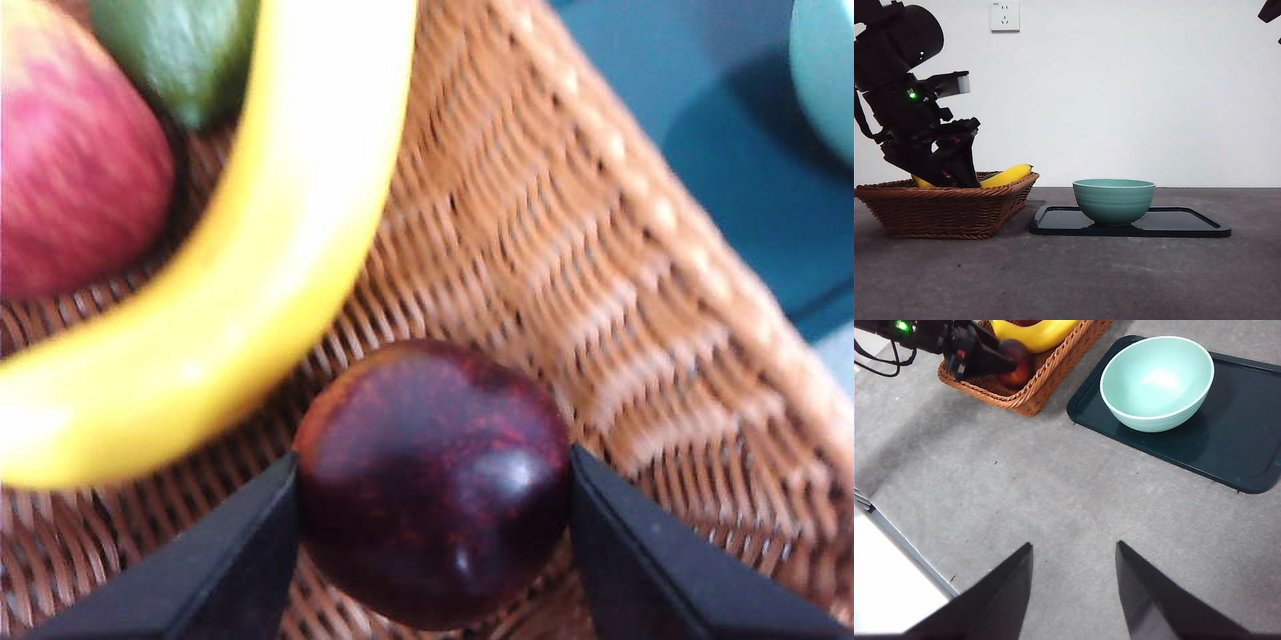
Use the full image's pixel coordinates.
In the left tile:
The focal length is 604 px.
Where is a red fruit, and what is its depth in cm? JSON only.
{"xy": [73, 149], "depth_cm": 13.2}
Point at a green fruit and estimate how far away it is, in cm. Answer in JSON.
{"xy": [189, 45], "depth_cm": 16.0}
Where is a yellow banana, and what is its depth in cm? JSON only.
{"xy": [269, 267], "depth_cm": 14.2}
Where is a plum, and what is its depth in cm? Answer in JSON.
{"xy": [434, 482], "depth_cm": 10.1}
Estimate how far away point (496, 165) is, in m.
0.173
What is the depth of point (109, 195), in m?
0.142
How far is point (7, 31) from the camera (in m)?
0.130
